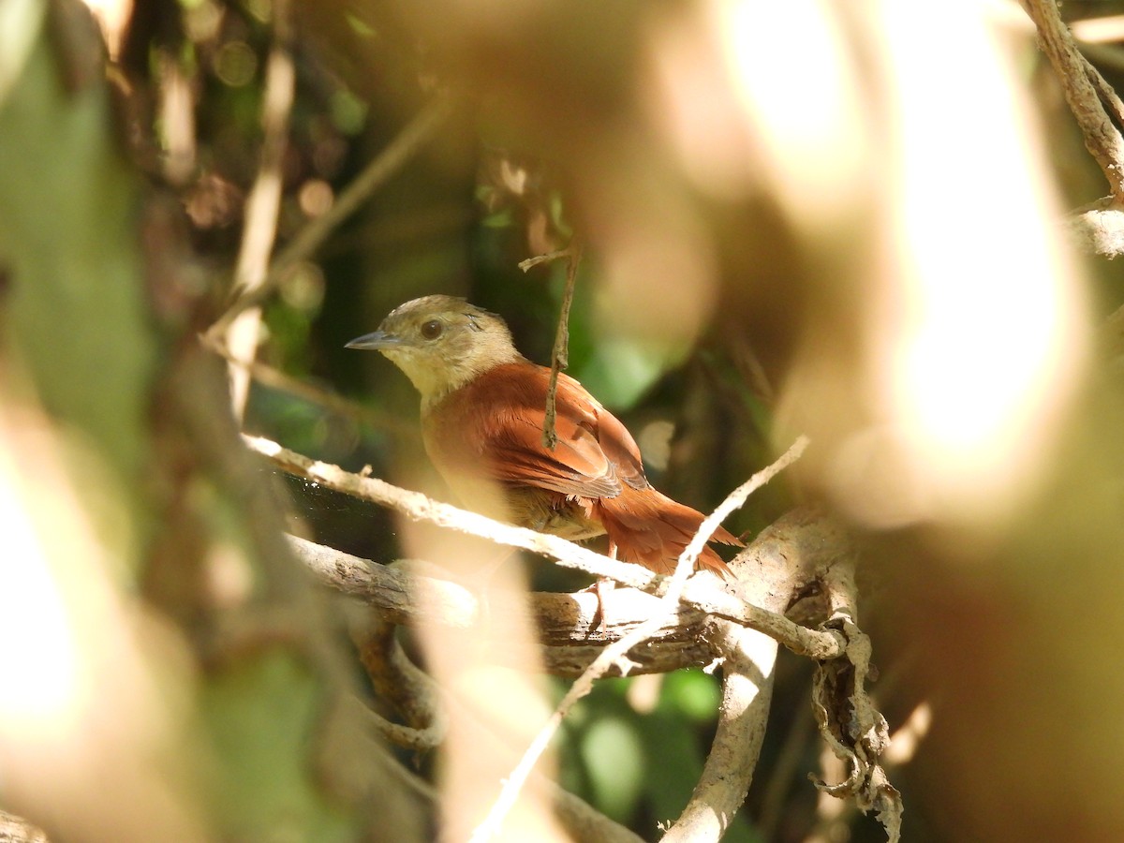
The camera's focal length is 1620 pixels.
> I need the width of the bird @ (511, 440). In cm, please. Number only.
5.7
